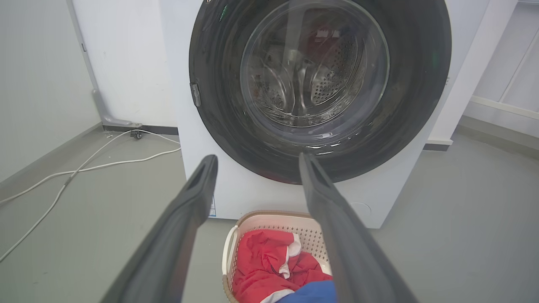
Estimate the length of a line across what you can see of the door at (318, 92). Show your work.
Actual size ≈ 48.9 cm
Edge pixels: (191, 92), (441, 92)
Size in the image = 441 - 191 = 250 px
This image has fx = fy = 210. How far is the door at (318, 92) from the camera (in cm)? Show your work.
Depth = focal length · actual size / size in the image = 210 · 48.9 / 250 = 41.1 cm
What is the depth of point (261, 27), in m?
0.40
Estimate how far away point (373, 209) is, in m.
0.62
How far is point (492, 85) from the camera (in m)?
1.30
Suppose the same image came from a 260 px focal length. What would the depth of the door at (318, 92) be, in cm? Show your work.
Depth = focal length · actual size / size in the image = 260 · 48.9 / 250 = 50.9 cm
